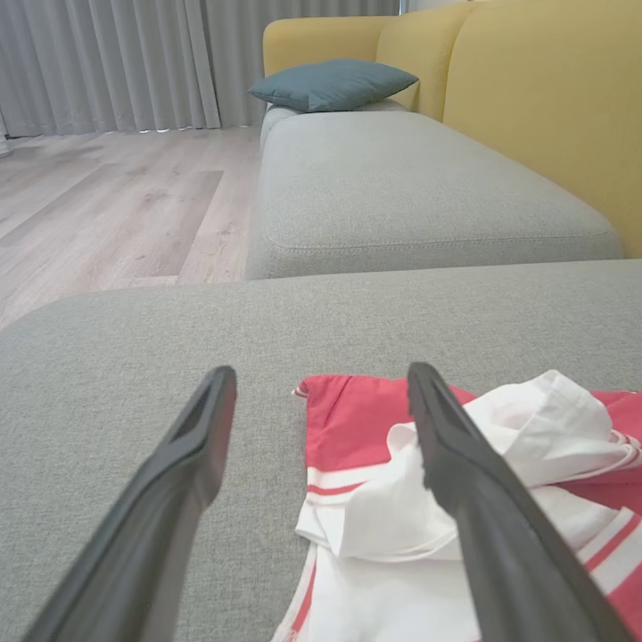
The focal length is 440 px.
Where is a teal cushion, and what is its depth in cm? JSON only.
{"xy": [333, 86], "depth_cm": 151.7}
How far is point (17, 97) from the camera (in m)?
3.266
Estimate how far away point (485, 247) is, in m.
0.611
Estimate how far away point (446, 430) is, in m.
0.082
